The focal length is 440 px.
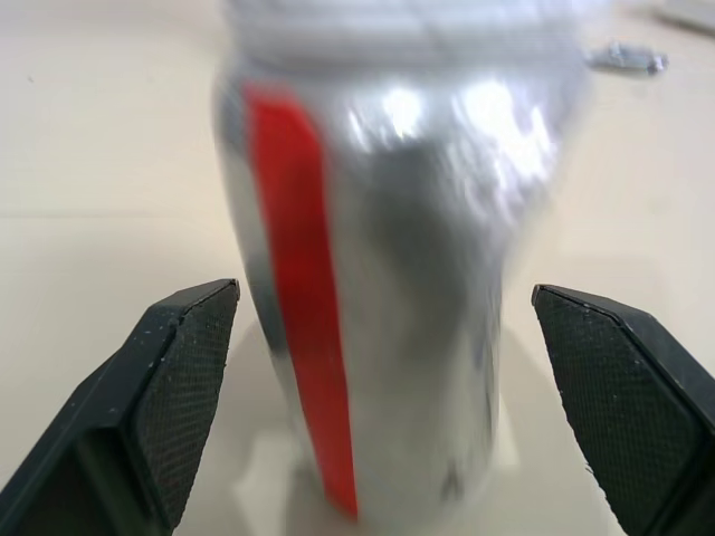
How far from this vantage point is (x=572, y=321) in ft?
0.281

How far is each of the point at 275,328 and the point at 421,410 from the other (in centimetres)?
3.2

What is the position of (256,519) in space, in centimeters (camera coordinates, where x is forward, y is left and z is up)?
(9.5, 2.2, -5.5)

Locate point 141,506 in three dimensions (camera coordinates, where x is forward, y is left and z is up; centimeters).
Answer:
(6.2, 3.1, -3.4)

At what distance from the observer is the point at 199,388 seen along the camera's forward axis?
0.248 ft

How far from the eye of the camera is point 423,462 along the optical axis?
85 millimetres

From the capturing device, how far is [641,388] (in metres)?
0.067

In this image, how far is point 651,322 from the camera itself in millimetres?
74

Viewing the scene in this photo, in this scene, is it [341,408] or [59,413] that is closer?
[59,413]

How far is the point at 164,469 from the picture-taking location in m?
0.065

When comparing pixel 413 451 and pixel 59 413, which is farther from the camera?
pixel 413 451

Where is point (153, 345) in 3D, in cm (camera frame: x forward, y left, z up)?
(6.8, 3.2, -1.2)

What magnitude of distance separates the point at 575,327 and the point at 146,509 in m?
0.079

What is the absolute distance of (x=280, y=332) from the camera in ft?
0.284

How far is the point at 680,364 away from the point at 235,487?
90 millimetres

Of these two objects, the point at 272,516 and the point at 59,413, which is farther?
the point at 272,516

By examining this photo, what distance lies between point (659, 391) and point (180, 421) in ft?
0.240

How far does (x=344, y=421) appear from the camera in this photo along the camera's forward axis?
0.082m

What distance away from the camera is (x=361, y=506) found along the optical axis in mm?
88

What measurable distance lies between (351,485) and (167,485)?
37 mm
